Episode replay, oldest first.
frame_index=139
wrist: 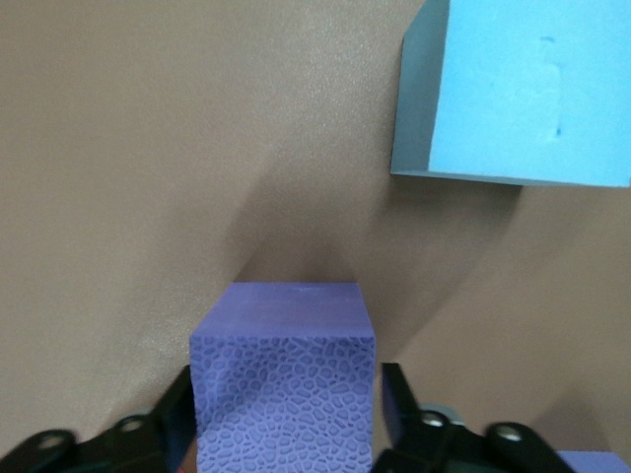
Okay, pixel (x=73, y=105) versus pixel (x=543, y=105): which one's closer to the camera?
pixel (x=543, y=105)

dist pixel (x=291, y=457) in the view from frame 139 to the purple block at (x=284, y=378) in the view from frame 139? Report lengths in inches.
~1.1 in

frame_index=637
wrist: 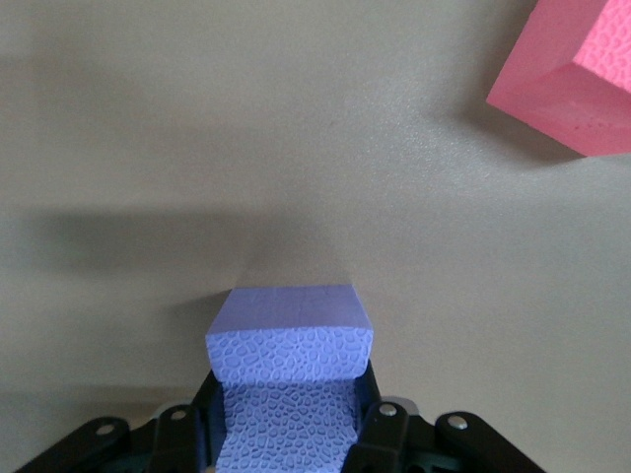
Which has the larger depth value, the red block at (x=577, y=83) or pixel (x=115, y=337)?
pixel (x=115, y=337)

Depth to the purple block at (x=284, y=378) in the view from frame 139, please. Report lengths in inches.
~4.7 in

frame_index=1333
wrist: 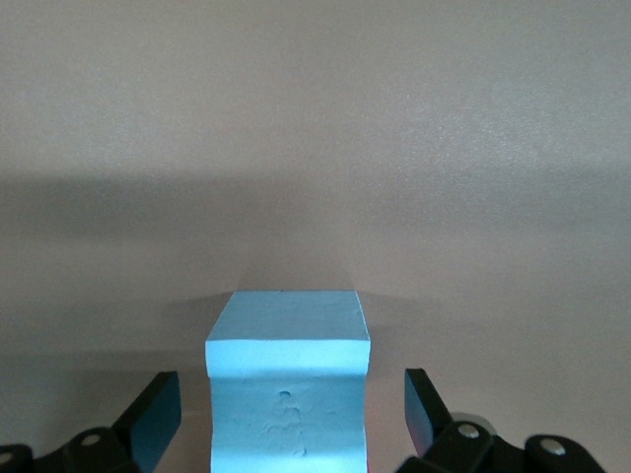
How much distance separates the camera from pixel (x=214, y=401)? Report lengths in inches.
~5.2 in

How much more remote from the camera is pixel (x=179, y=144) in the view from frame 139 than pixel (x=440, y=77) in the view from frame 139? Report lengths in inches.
~2.3 in

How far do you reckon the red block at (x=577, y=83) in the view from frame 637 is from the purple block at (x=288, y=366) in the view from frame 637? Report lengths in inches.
~5.5 in

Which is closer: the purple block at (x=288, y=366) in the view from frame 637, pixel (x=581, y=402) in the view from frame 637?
the purple block at (x=288, y=366) in the view from frame 637

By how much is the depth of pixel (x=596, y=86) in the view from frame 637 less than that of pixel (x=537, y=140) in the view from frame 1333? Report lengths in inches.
2.1 in

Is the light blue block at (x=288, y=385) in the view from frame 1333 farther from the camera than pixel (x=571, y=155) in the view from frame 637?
no

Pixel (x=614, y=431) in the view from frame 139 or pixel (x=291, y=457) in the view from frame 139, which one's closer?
pixel (x=291, y=457) in the view from frame 139

